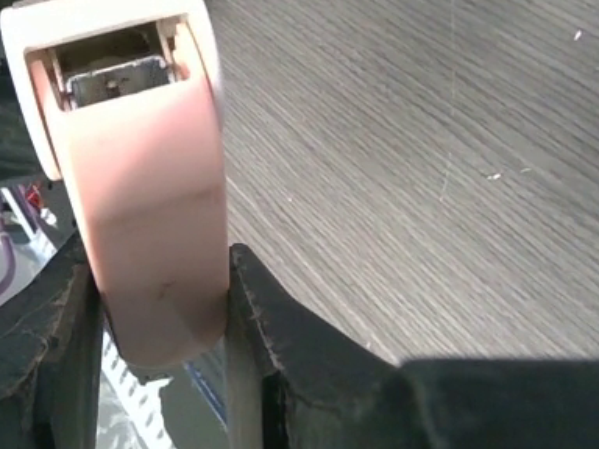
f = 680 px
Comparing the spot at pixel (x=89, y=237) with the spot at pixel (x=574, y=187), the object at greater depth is the spot at pixel (x=574, y=187).
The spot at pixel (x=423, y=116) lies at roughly 0.28 metres from the camera.
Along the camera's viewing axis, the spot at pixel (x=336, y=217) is 0.31 metres out.
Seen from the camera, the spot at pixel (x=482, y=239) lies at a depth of 0.27 metres.
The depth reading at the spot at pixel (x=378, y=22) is 0.29 metres.
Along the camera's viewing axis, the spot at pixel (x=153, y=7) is 0.08 metres out.
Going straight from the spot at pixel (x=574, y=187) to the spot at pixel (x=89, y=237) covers 0.20 metres.
